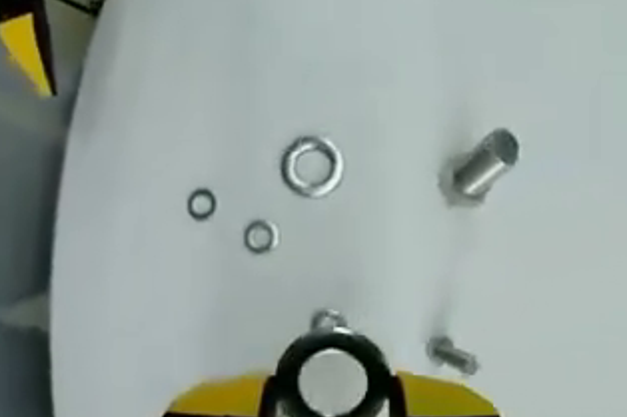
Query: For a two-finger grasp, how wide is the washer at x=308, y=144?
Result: A grasp on the washer at x=308, y=144 requires a jaw opening of about 3.5 cm.
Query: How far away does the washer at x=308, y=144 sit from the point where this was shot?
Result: Seen from the camera, the washer at x=308, y=144 lies at a depth of 25.1 cm.
